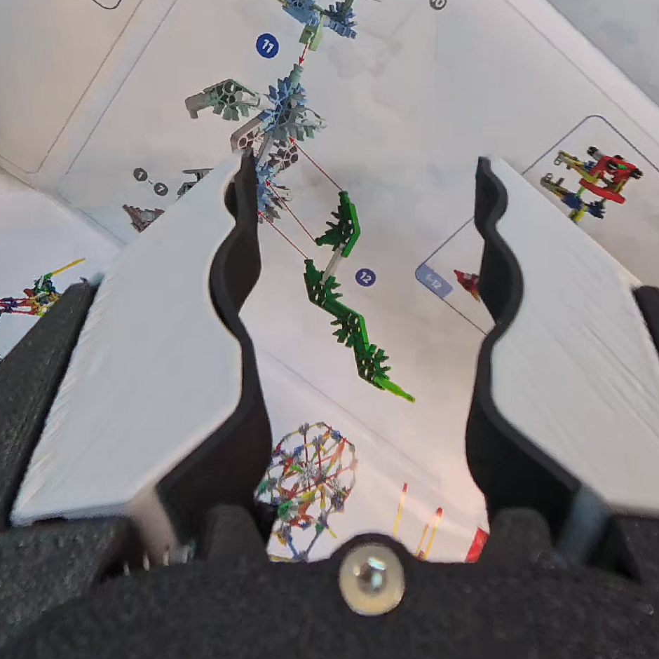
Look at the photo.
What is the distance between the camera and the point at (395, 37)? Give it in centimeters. It's 13.6cm away.
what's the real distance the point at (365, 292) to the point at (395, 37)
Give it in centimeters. Roughly 7.8cm in a straight line.
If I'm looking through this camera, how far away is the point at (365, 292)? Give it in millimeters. I'd say 181mm.
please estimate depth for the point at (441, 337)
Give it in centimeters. That's 18.1cm.
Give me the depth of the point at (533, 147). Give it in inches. Approximately 5.5in.
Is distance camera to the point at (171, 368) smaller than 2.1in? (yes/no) no
